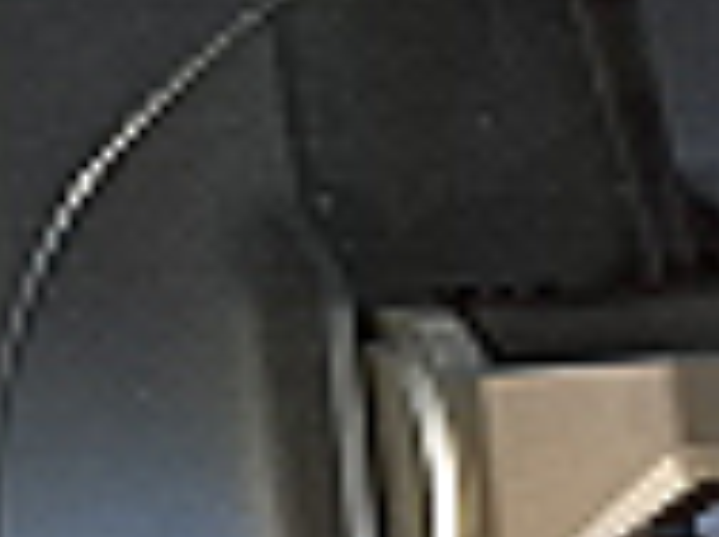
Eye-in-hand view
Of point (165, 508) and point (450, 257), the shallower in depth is point (165, 508).
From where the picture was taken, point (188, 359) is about 0.411 metres away.
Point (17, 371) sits 0.389 metres from the camera.
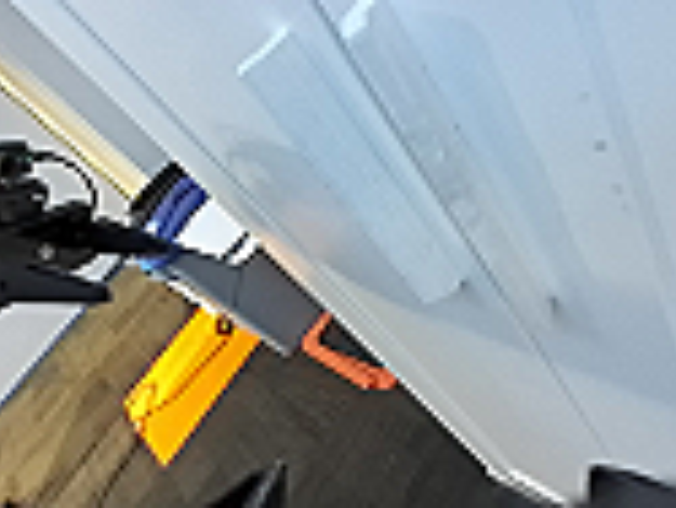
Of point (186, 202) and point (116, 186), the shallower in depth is point (186, 202).
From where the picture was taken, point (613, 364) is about 0.302 metres away.
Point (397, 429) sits 1.357 metres from the camera.
